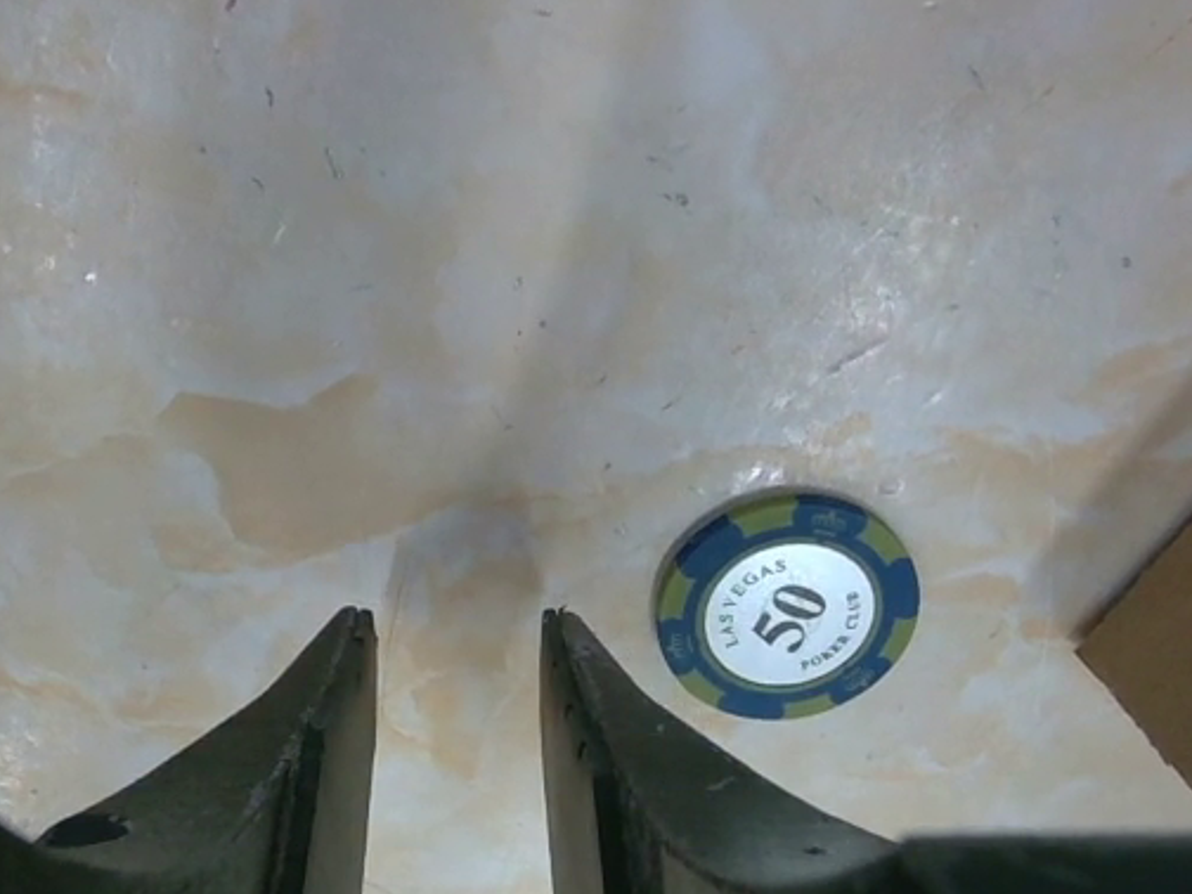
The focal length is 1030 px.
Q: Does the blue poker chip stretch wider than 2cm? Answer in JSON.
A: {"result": true}
